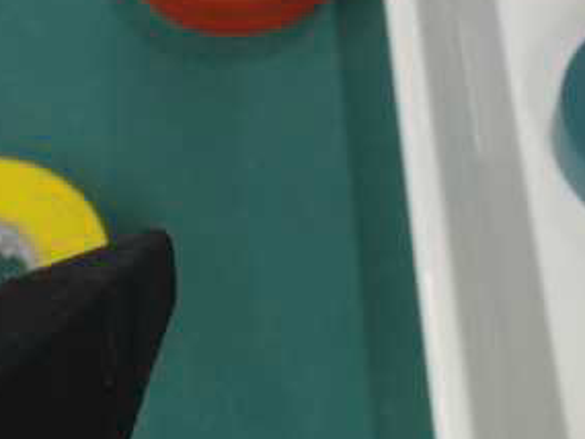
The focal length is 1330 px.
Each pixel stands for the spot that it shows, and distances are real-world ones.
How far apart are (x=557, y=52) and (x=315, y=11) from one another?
0.080 meters

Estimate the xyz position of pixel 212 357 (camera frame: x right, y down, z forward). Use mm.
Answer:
(-23, 40, 384)

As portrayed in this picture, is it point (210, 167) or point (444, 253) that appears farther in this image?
point (210, 167)

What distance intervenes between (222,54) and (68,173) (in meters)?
0.062

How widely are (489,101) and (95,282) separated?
0.978ft

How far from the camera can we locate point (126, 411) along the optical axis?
0.142m

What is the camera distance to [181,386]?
0.381 metres

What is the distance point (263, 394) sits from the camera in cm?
37.8

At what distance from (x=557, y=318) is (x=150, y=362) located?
0.250 metres

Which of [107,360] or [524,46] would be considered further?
[524,46]

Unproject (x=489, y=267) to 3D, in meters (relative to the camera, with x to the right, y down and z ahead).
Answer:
(0.058, 0.014, 0.388)

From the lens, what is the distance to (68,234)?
380 millimetres

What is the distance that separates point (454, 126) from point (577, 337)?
0.075m

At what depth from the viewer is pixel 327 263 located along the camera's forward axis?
395 mm

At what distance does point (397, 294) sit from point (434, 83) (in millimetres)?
62

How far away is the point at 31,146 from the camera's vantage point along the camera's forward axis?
1.381 feet

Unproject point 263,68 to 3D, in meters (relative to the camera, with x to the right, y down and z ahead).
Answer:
(-0.009, -0.048, 0.428)

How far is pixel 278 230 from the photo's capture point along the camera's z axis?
0.401 meters

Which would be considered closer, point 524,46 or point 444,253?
point 444,253

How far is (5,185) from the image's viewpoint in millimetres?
390

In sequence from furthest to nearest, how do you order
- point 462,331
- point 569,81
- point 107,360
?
point 569,81 > point 462,331 > point 107,360

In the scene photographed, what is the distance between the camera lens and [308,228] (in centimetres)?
40.0

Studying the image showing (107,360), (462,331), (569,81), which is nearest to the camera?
(107,360)
